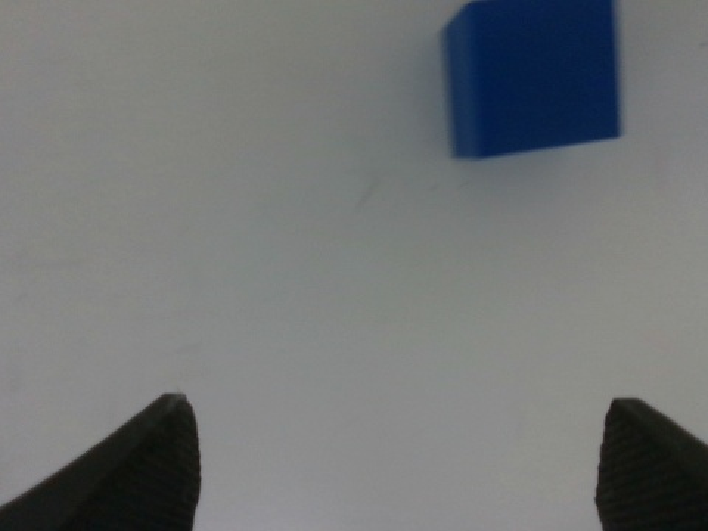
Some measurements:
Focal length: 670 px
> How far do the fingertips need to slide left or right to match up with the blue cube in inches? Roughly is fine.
right by 2 inches
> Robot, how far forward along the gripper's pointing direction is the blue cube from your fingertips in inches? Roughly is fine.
5 inches
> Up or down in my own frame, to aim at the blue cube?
up
